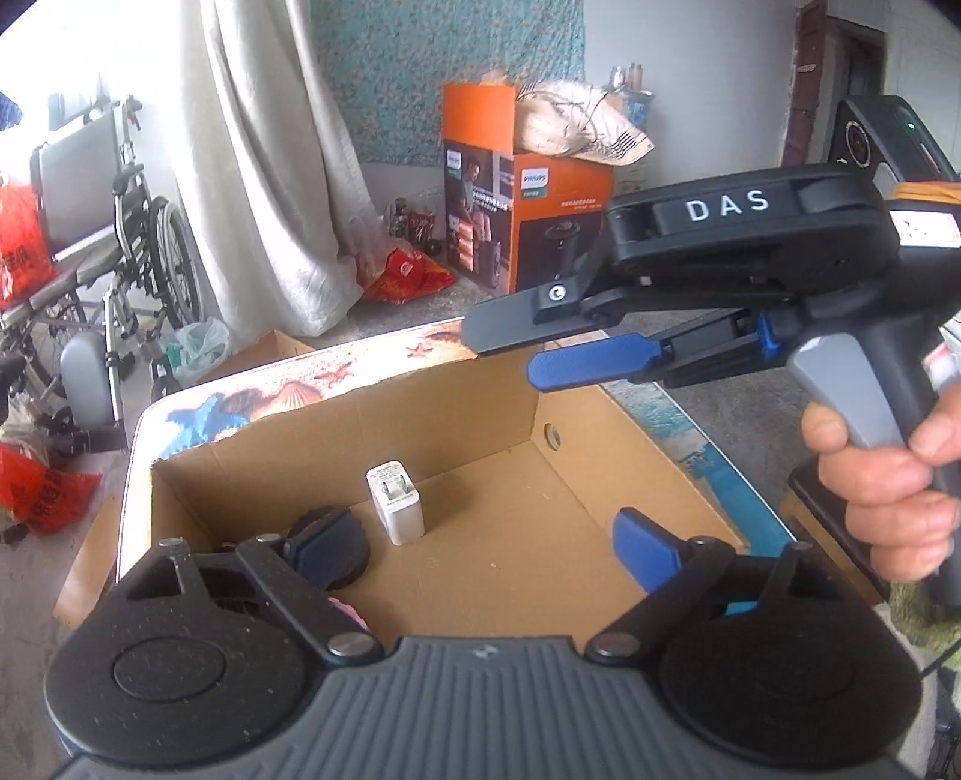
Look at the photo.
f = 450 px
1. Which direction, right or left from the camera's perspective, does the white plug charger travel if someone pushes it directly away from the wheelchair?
right
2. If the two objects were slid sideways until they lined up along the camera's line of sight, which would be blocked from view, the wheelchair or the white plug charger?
the wheelchair
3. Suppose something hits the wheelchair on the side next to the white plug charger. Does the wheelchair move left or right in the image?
left
